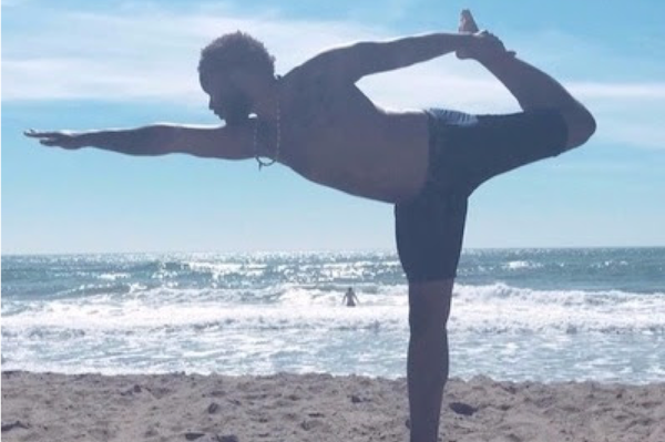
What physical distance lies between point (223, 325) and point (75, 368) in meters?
6.18

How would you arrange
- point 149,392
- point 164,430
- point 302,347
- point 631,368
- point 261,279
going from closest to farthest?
point 164,430 → point 149,392 → point 631,368 → point 302,347 → point 261,279

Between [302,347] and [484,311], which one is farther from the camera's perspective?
[484,311]

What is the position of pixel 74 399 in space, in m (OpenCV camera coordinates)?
(-1.61, 1.11, 6.95)

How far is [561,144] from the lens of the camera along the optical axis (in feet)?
12.4

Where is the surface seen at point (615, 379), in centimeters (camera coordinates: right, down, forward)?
(233, 131, 920)

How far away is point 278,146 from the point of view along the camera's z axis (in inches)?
144

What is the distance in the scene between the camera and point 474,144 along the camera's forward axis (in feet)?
12.3

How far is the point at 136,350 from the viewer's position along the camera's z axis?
12453 mm

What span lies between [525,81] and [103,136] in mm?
1447

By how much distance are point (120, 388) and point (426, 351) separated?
3.77m

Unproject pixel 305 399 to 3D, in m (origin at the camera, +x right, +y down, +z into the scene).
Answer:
(-0.16, 1.06, 6.65)

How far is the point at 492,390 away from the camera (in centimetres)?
692

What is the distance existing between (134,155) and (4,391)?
399 cm

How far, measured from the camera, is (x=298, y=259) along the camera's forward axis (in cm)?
7919

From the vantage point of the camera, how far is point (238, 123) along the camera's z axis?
3684 mm

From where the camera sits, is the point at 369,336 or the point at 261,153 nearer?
the point at 261,153

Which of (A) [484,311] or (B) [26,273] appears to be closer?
(A) [484,311]

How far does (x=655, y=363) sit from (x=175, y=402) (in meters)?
5.67

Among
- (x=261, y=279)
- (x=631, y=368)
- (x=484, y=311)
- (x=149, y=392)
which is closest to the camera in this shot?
(x=149, y=392)

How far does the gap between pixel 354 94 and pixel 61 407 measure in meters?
3.70

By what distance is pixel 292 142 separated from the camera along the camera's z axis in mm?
3646

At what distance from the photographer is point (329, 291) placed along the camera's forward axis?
99.0ft
